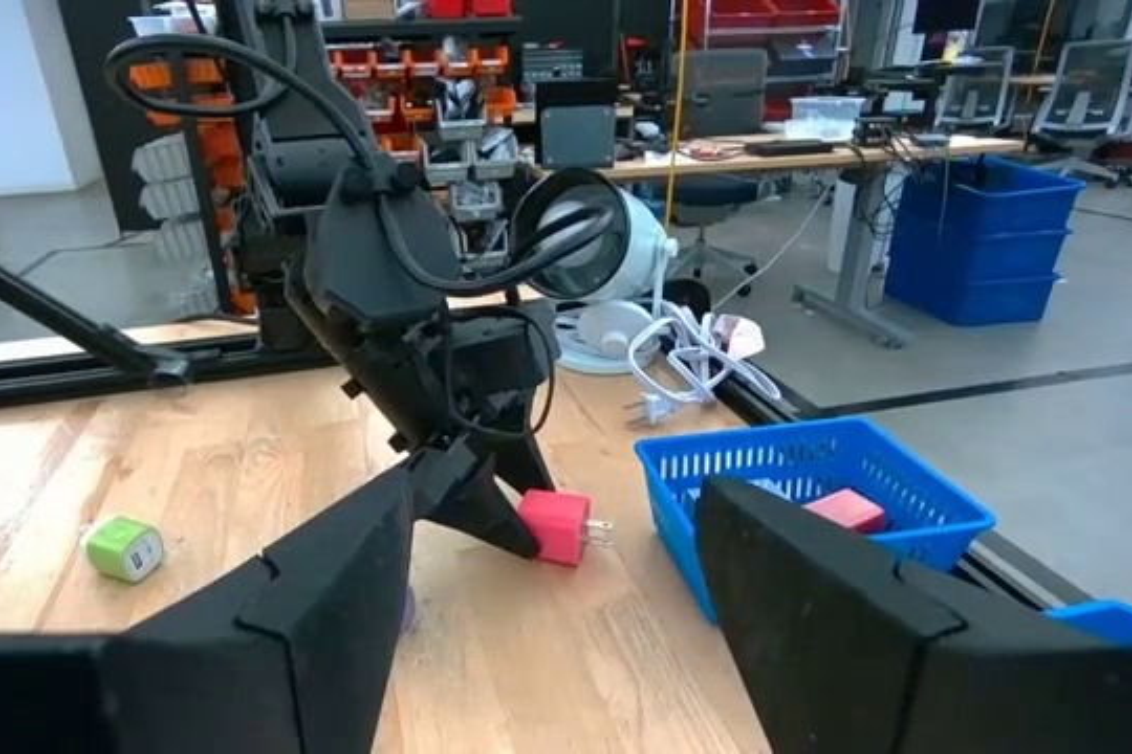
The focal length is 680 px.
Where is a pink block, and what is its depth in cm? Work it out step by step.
Location: (554, 512)
Edge pixels: (545, 560), (557, 492)
Apparent span = √((557 - 545)² + (560 - 492)²) = 69 px
Actual span ≈ 4.0 cm
Depth = focal length · actual span / apparent span = 680 · 4.0 / 69 = 39.4 cm
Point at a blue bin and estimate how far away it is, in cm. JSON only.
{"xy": [1011, 197], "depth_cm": 254.5}
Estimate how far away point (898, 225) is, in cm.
294.1
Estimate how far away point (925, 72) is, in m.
4.61
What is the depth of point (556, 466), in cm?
49.9
